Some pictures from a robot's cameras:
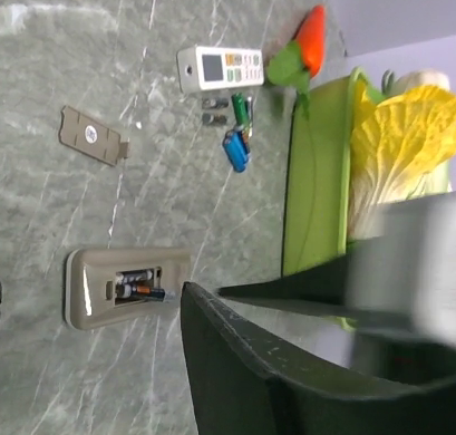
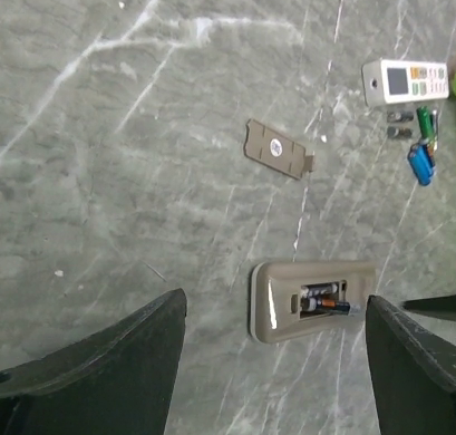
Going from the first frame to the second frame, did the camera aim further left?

yes

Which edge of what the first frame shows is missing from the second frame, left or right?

right

